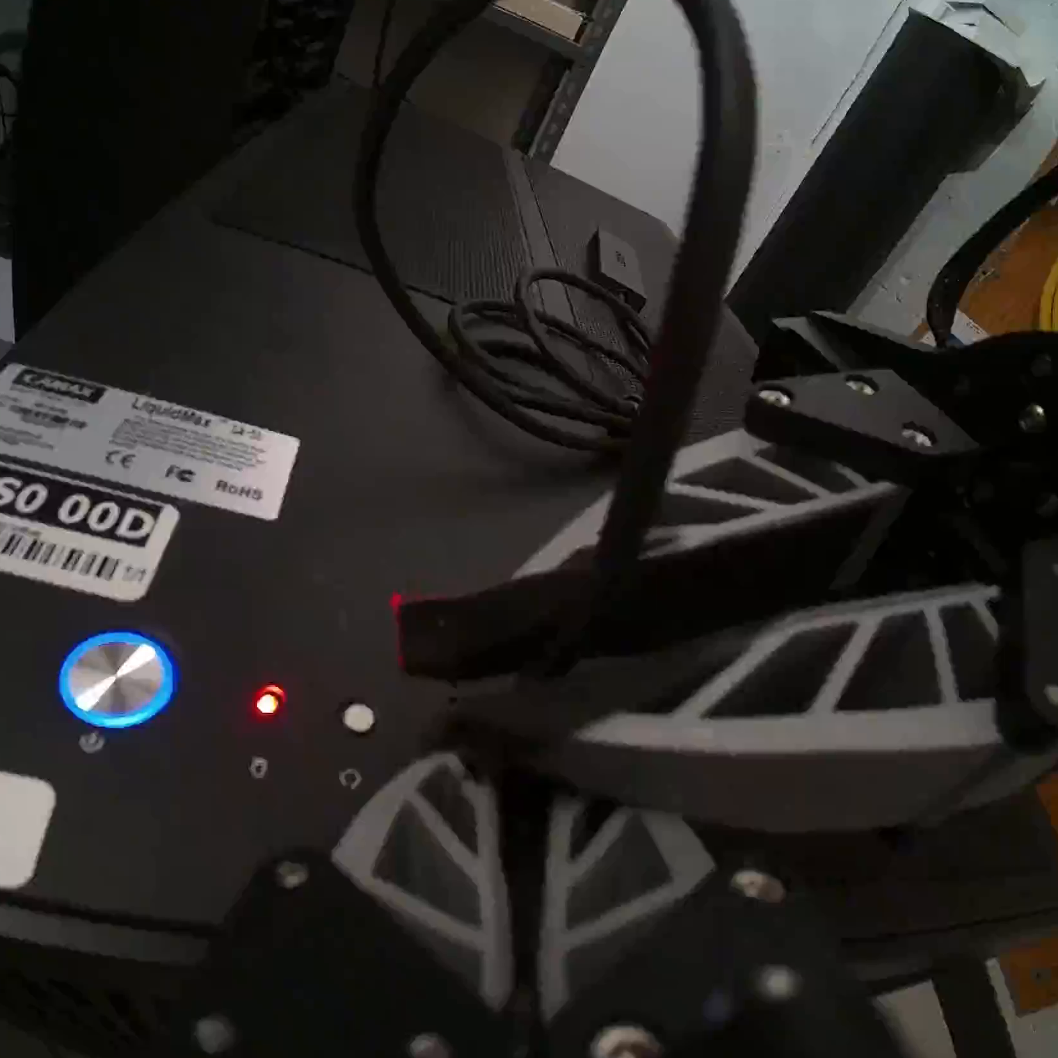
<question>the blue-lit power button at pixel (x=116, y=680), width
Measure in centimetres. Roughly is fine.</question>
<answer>2 centimetres.</answer>
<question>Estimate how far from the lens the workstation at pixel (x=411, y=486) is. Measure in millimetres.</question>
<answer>158 millimetres.</answer>
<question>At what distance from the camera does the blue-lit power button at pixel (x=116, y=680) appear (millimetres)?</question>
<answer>94 millimetres.</answer>
